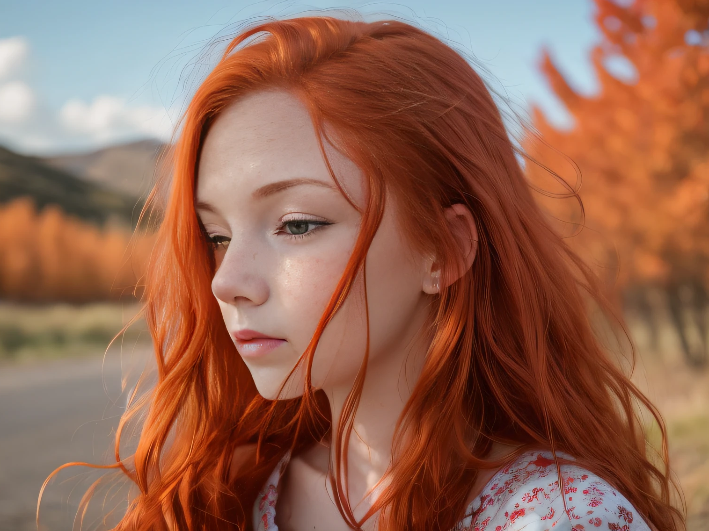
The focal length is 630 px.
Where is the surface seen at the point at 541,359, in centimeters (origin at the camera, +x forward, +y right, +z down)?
(117, 34, 17)

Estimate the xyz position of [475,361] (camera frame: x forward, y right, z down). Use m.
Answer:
(1.23, 0.23, 0.18)

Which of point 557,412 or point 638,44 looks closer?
point 557,412

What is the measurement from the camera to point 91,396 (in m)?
3.93

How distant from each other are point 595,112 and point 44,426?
3.57 m

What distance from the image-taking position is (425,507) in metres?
1.10

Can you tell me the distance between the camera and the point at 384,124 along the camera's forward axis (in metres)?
1.12

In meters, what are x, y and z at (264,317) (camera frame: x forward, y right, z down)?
(1.10, -0.16, 0.09)

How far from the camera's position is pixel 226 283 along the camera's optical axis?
1068mm

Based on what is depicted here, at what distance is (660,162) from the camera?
3164mm

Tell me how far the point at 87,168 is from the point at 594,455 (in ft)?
15.2

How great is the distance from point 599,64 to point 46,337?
13.3ft

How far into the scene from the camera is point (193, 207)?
4.11ft

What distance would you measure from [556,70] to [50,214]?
3732 millimetres

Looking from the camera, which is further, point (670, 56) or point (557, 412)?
point (670, 56)

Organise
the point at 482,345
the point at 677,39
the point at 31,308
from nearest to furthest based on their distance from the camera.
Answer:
the point at 482,345, the point at 677,39, the point at 31,308

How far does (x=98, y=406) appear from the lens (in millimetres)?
3819

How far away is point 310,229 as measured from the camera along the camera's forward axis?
1093 mm

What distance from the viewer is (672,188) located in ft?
10.4

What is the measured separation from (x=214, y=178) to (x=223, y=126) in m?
0.12

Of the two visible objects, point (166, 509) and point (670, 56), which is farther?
point (670, 56)

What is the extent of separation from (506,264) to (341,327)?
0.33 meters

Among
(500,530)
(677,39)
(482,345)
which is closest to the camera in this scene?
(500,530)
